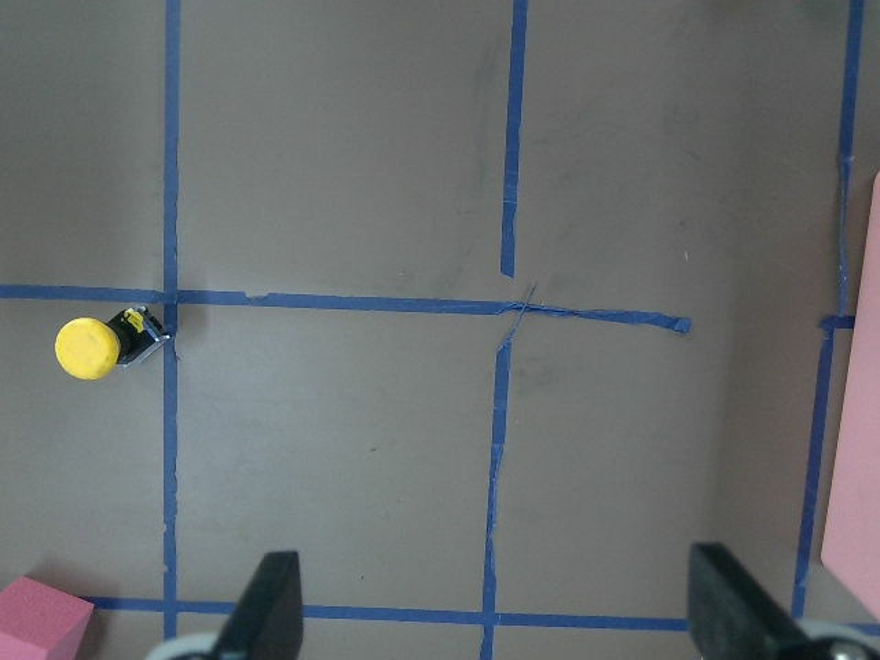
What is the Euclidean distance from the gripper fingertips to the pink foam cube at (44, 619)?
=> approx. 43.9 centimeters
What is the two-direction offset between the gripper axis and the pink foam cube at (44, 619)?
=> 29.8 centimeters left, then 17.6 centimeters down
